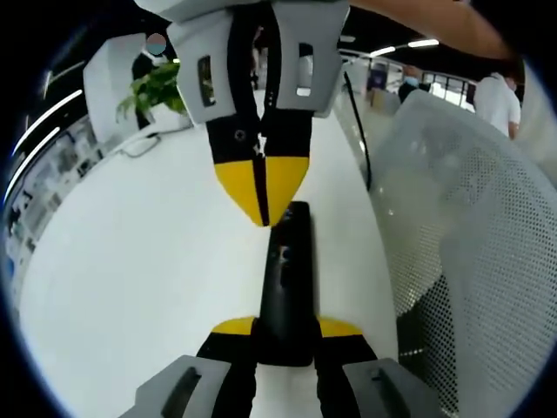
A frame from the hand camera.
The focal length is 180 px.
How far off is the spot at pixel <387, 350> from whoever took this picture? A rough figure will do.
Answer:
Approx. 10 centimetres
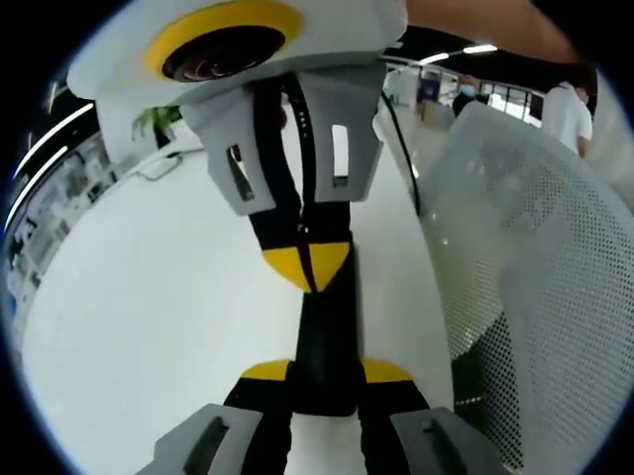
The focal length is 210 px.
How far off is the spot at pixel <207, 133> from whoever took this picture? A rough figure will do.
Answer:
Approx. 7 centimetres
